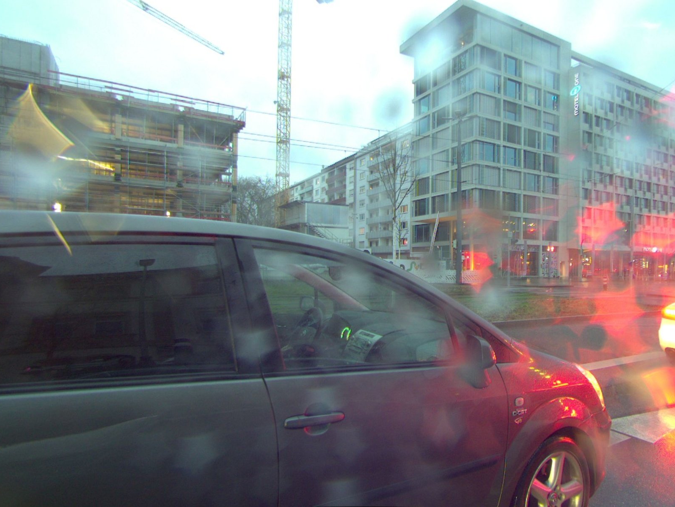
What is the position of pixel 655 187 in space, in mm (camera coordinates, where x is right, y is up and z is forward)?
(57175, 11398, 71415)

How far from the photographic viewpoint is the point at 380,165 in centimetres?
1209

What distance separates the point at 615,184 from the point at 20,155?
78.1 m

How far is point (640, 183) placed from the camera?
69.0 m

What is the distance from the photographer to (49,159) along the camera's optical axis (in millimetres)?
38252

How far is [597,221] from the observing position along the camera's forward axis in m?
63.3

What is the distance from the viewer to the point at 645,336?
216 inches

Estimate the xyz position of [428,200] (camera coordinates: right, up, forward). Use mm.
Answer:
(13877, 7765, 62442)

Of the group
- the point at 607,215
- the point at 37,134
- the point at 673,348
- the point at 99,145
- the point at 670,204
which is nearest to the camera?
the point at 673,348

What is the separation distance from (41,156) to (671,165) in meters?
95.4

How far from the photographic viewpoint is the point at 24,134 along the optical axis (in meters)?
37.5

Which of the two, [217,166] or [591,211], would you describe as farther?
[591,211]

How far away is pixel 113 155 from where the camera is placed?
40.3 metres

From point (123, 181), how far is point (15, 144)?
26.0 ft

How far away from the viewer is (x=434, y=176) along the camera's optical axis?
61577 mm

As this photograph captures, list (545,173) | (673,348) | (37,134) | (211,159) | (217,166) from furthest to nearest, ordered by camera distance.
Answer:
(545,173) → (217,166) → (211,159) → (37,134) → (673,348)

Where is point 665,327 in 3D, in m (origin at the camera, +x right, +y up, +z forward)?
(4.45, -0.96, 5.37)

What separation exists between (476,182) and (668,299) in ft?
169

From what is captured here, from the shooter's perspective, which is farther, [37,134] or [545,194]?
[545,194]

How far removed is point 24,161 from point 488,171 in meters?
50.7

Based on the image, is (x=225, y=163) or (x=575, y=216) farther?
(x=575, y=216)

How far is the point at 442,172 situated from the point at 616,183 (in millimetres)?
31334

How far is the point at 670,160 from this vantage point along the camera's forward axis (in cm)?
7384
